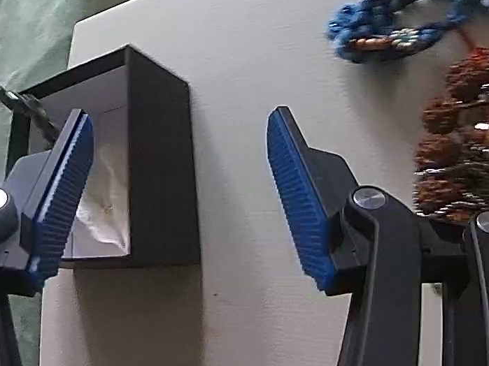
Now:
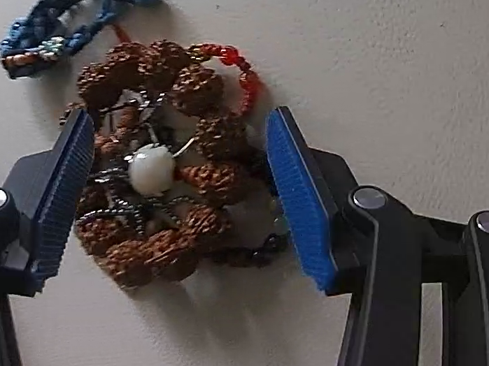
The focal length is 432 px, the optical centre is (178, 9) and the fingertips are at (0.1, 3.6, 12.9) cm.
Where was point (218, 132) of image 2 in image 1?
out of view
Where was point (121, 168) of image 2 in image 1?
[475, 160]
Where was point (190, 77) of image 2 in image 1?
out of view
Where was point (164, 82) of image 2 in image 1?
out of view
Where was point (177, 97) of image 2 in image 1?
out of view
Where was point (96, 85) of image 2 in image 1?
[474, 79]
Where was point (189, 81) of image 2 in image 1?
out of view
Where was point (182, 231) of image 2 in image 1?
out of view
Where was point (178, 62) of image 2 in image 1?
out of view
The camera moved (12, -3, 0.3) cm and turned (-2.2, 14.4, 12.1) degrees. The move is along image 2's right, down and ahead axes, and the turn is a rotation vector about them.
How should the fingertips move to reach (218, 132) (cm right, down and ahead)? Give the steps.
Match in image 1: out of view, so can't triangulate
Depth ≈ 14.2 cm
Right of the camera ≈ 1.4 cm
Down from the camera ≈ 4.2 cm
Offset = (right, down, depth) - fingertips = (1.4, 4.2, 14.2) - (0.1, 3.6, 12.9) = (1.3, 0.6, 1.3) cm
Is that point where the fingertips would close? maybe
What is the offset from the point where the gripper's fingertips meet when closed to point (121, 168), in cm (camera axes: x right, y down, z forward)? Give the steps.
Match in image 1: (475, 160)
Lens distortion: too large to triangulate
Depth ≈ 15.9 cm
Right of the camera ≈ -2.2 cm
Down from the camera ≈ 6.2 cm
Offset = (right, down, depth) - fingertips = (-2.2, 6.2, 15.9) - (0.1, 3.6, 12.9) = (-2.3, 2.6, 3.0) cm
Is that point where the fingertips would close? no
